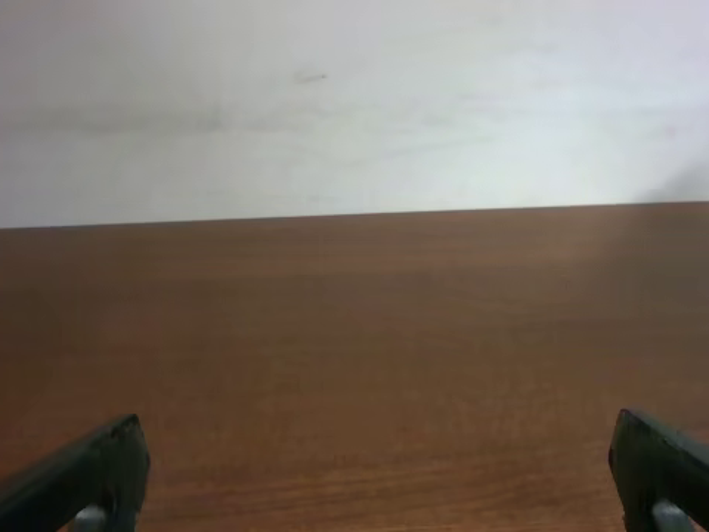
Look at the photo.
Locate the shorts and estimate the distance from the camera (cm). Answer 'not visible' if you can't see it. not visible
what depth is the white wall located at (381, 104) at
(Unit: cm) Just the number. Answer 'not visible' if you can't see it. 56.9
depth of the surface at (522, 176)
(Unit: cm) Just the number. 61.1
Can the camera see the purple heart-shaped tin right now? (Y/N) N
Which is closer: the surface at (349, 275), the surface at (251, 414)? surface at (251, 414)
